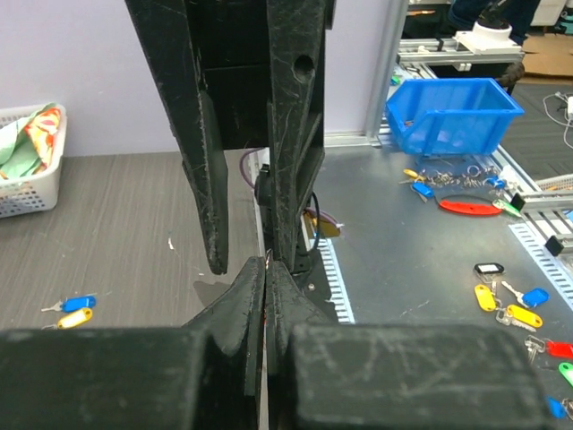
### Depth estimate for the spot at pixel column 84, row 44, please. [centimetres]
72.4 cm

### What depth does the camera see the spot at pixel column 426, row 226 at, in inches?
28.5 in

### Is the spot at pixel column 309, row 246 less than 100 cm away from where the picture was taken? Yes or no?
Yes

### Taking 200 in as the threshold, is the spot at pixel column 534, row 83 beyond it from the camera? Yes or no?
No

